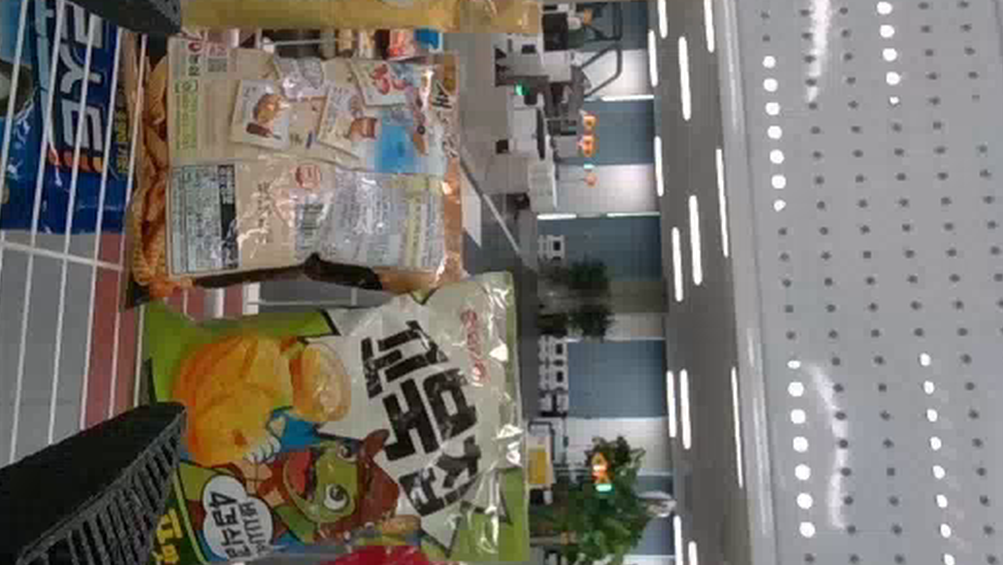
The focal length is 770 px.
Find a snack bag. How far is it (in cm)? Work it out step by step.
Pixel: (344, 424)
Opposite edges: (328, 311), (337, 540)
Apparent size = sqrt((337 - 328)^2 + (540 - 311)^2) = 229 px
True size: about 12.8 cm
Depth = focal length * true size / apparent size = 770 * 12.8 / 229 = 43.0 cm
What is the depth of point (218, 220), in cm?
41.6
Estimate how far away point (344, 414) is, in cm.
43.7
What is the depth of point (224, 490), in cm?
41.4
